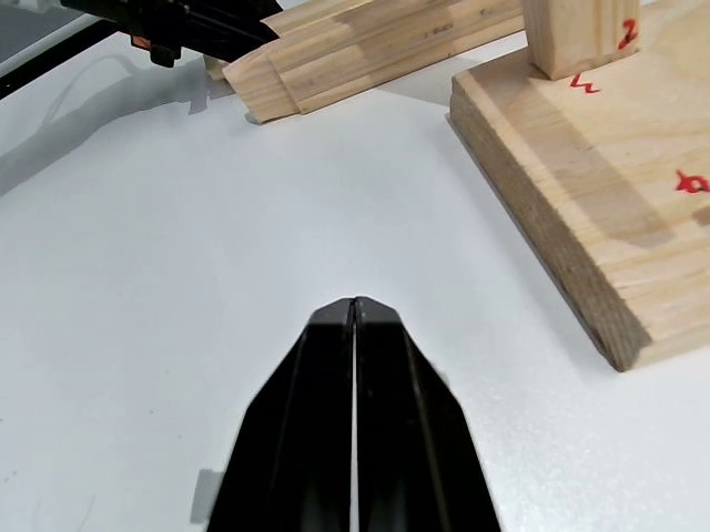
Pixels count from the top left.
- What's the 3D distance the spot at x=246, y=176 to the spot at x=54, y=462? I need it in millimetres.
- 156 millimetres
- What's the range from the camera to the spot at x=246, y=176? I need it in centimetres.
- 19.0 centimetres
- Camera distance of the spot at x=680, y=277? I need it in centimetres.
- 8.8 centimetres
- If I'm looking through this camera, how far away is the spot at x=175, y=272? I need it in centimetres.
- 16.8 centimetres
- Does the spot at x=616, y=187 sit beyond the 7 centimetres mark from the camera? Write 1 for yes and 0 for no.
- 1
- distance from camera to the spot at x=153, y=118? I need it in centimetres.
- 24.9 centimetres
